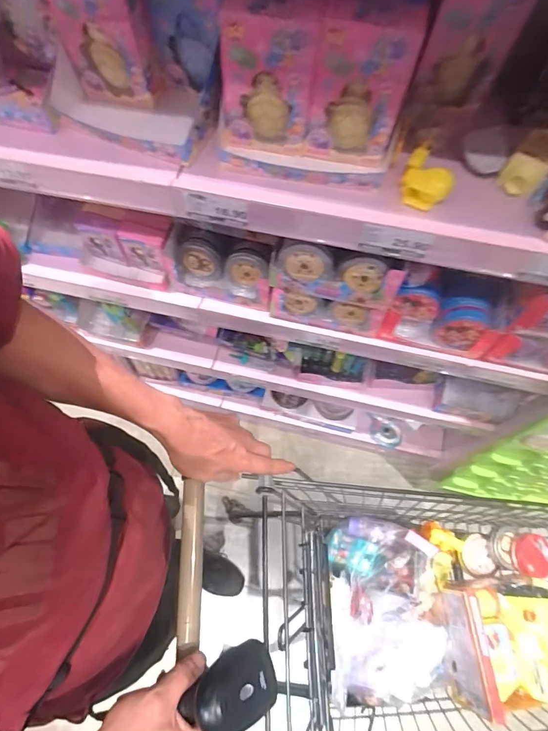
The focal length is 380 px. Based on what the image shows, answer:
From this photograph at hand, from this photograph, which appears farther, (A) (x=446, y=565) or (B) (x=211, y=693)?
(A) (x=446, y=565)

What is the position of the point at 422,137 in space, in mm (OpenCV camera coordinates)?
(201, -303, 603)

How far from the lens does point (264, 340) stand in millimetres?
1025

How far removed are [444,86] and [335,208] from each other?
262mm

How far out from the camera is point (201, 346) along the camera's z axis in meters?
1.09

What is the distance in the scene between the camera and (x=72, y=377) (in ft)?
1.20

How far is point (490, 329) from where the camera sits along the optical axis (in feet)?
2.34

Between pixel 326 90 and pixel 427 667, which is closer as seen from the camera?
pixel 326 90

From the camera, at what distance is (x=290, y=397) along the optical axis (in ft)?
4.13

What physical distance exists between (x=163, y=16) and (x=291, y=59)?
0.725 feet

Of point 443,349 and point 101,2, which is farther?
point 443,349

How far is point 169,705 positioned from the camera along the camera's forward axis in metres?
0.29

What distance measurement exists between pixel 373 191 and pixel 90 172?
0.40 meters

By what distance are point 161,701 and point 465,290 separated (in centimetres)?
77.9

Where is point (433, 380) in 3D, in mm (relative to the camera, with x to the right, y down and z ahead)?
(402, 58, 1016)

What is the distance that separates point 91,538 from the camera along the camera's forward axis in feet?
1.02

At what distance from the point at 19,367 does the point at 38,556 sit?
18.0 centimetres

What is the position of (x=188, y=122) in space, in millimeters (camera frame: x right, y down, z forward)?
(-138, -361, 642)

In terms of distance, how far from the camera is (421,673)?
2.083 ft

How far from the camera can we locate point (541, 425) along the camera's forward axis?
81.6 centimetres

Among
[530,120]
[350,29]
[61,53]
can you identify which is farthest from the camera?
[530,120]

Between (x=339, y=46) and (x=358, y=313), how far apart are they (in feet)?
1.28

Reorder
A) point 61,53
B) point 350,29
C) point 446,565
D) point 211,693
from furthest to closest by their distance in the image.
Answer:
point 446,565 → point 61,53 → point 350,29 → point 211,693
